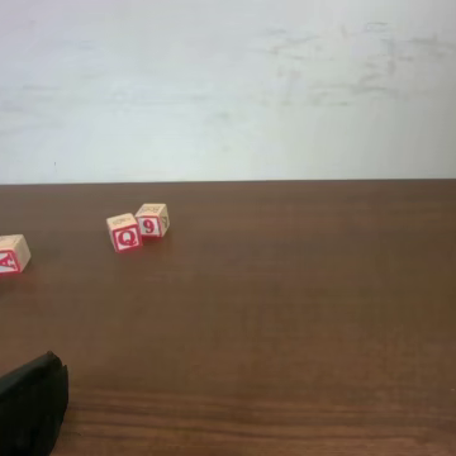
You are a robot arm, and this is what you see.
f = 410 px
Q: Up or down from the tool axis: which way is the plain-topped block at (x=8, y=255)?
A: down
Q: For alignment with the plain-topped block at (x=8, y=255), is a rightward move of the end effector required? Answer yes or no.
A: No.
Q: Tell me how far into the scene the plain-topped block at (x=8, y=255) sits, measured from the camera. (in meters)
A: 0.421
